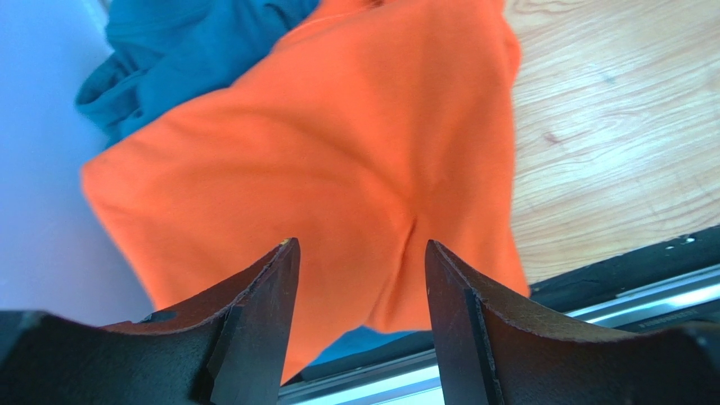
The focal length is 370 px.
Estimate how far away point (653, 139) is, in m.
0.217
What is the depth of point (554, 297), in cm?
25.2
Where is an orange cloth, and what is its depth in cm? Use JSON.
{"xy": [346, 153], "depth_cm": 19.7}
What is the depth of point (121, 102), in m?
0.238
